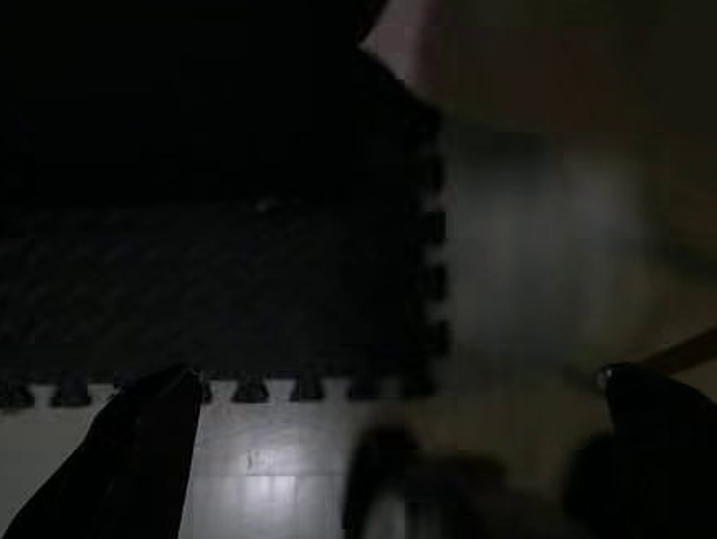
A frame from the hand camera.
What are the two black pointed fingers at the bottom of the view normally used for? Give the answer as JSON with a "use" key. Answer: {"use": "gripping and picking up objects"}
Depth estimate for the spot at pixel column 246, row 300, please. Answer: 65.3 cm.
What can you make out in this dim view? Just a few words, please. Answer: Dark interlocking mat, pale floor, black gripper fingers, blurry dark shapes
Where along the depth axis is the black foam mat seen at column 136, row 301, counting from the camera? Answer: 64.1 cm.
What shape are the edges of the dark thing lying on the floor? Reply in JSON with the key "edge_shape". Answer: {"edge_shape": "toothed, like jigsaw puzzle tabs"}
